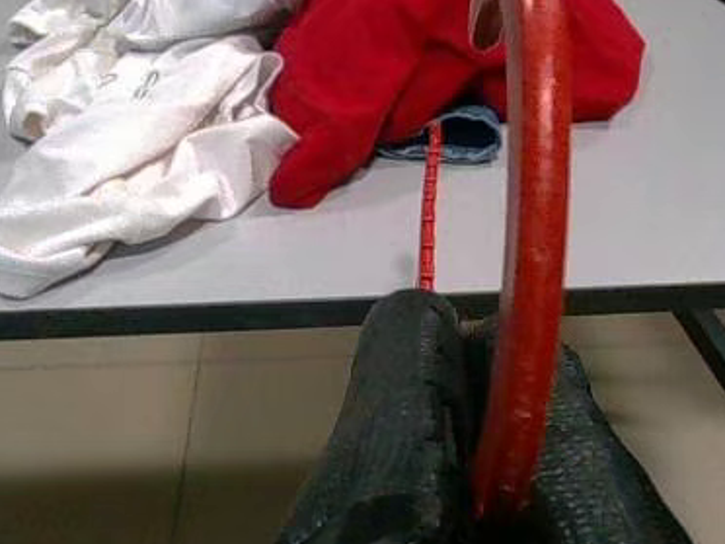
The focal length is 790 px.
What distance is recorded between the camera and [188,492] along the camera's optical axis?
3.578 ft

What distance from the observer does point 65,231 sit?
351mm

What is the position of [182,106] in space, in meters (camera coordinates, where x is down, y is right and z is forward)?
(-0.091, -0.099, 0.435)

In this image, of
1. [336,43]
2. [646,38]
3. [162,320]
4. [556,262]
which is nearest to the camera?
[556,262]

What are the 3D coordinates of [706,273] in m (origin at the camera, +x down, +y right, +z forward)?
(0.001, 0.161, 0.361)

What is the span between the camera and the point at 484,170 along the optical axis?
0.440 meters

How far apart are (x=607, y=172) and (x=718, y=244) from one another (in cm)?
8.1

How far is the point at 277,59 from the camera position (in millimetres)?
461

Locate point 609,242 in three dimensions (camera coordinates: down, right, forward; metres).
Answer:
(-0.014, 0.121, 0.381)

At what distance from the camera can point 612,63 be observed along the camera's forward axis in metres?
0.528

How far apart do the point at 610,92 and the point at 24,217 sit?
0.355 meters

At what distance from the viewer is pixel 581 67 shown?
0.505m

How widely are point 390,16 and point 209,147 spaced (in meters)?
0.128

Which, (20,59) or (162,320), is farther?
(20,59)

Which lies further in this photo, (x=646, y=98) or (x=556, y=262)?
(x=646, y=98)

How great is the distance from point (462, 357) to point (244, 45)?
448 millimetres

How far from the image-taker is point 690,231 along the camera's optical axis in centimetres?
39.1

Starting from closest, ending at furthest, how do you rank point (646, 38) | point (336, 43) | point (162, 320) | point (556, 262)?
point (556, 262) → point (162, 320) → point (336, 43) → point (646, 38)

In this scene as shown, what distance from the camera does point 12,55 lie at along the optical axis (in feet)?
1.973

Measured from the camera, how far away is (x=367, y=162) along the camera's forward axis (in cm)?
44.4

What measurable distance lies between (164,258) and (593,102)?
0.285 metres

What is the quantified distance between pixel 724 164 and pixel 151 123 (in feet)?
1.071

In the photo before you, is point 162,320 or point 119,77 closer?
point 162,320
